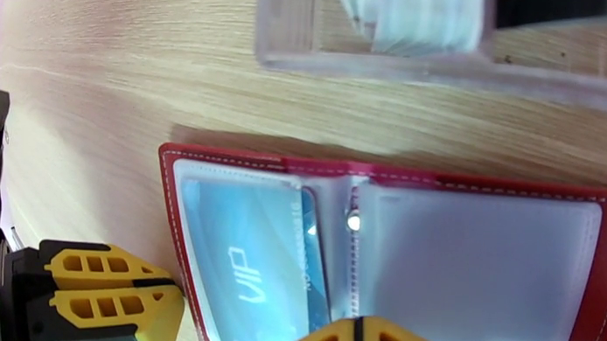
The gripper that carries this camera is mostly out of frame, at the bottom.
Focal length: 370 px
Input: Does the wallet at (x=509, y=273) appear on the right-hand side relative to the gripper? True or false?
Output: True.
Input: how far forward along the approach axis is the teal-blue VIP credit card at (x=254, y=233) relative to the finger tips
Tell me briefly.
Output: Looks like 2.4cm.
Input: How far do I need to slide sideways to line up with the teal-blue VIP credit card at (x=254, y=233)? Tell me briefly.
Output: Just about 3.2cm to the left.
Input: Depth reading at the wallet at (x=509, y=273)? Answer in a sentence.
Output: It's 8.1cm away.
